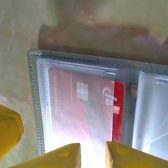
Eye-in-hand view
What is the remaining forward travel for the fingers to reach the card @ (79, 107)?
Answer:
The axial distance from the jaws to the card @ (79, 107) is 36mm.
